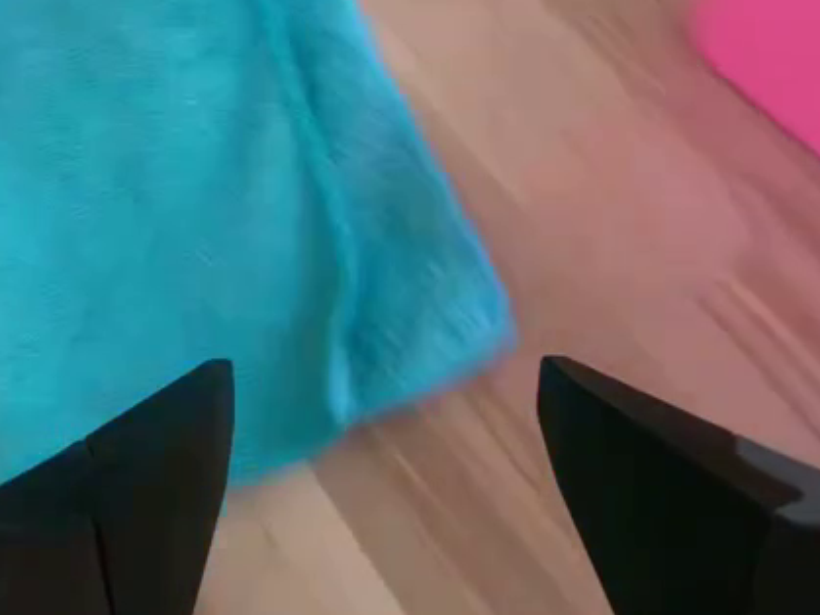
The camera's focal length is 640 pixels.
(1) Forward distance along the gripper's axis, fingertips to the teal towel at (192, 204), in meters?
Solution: 0.091m
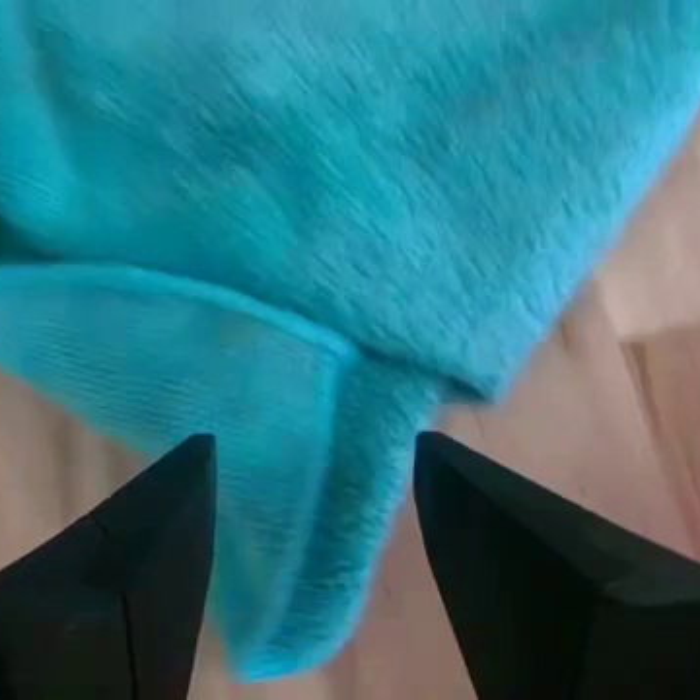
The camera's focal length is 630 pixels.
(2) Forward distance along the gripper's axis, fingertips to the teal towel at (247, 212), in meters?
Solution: 0.071m
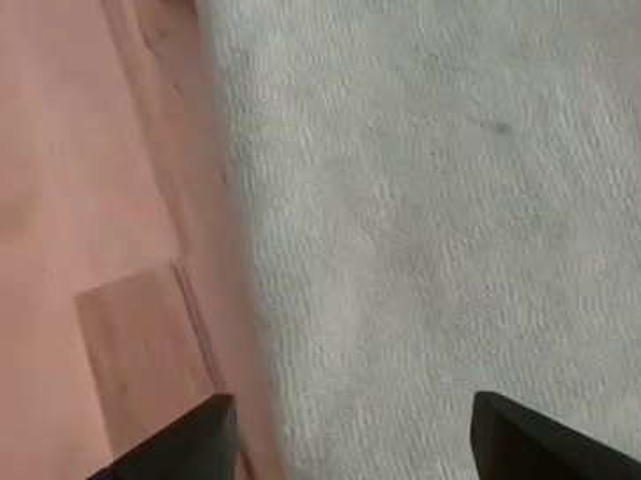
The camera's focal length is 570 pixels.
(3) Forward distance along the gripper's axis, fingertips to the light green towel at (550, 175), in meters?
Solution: 0.084m
